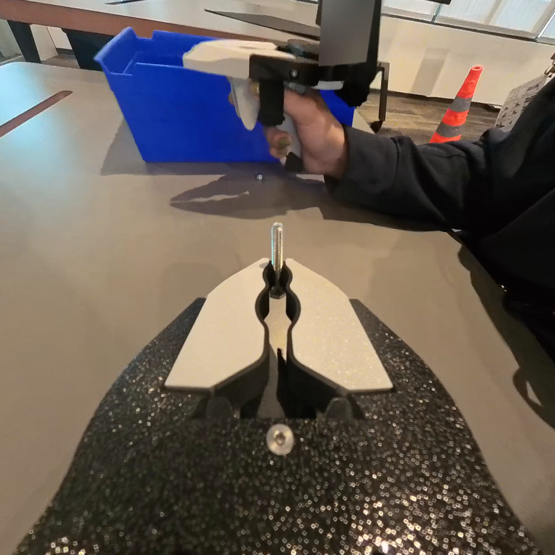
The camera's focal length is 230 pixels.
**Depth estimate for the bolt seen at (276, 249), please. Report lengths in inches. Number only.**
4.4

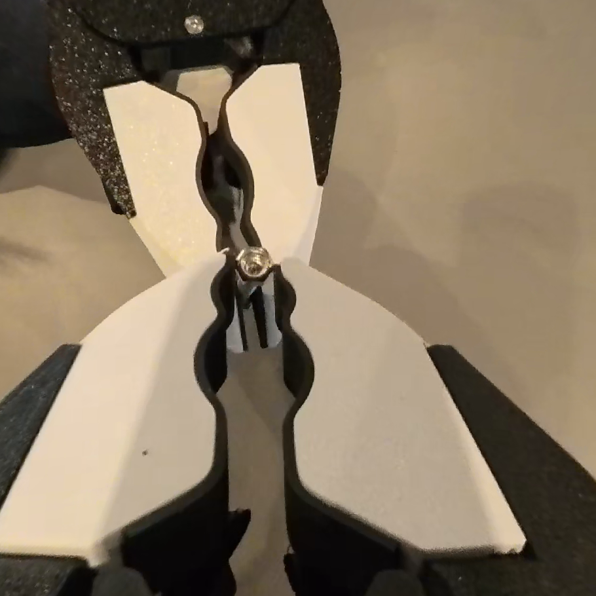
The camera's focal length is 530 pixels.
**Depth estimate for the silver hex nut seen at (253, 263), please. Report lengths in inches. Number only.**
5.8

